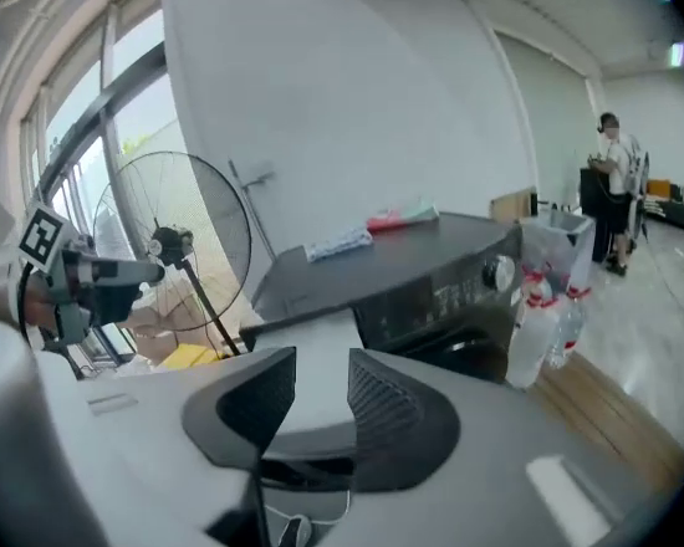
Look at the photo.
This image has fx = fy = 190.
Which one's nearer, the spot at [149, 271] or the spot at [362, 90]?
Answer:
spot at [149, 271]
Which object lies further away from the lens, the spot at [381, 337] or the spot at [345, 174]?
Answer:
spot at [345, 174]
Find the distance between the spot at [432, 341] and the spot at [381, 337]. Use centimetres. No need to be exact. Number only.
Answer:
11
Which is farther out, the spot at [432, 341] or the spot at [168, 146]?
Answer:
spot at [168, 146]
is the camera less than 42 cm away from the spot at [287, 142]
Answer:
No
